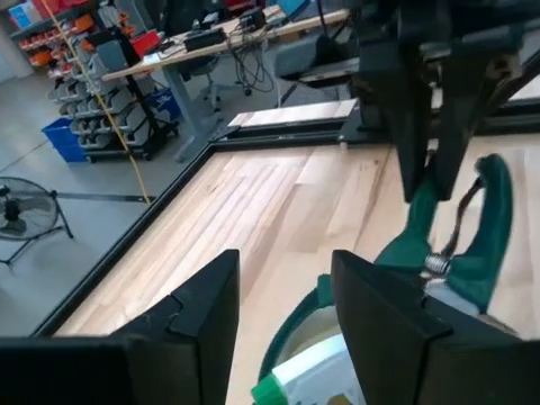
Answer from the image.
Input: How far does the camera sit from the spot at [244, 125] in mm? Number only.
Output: 876
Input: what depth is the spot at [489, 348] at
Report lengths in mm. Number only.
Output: 46
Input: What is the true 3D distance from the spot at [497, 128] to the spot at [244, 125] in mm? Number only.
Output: 518
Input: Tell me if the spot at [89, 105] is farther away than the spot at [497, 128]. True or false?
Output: true
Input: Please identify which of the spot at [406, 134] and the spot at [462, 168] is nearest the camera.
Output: spot at [406, 134]
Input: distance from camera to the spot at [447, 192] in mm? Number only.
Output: 197
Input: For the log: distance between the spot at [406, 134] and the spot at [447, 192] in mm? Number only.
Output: 38
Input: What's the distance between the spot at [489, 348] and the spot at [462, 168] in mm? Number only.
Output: 551
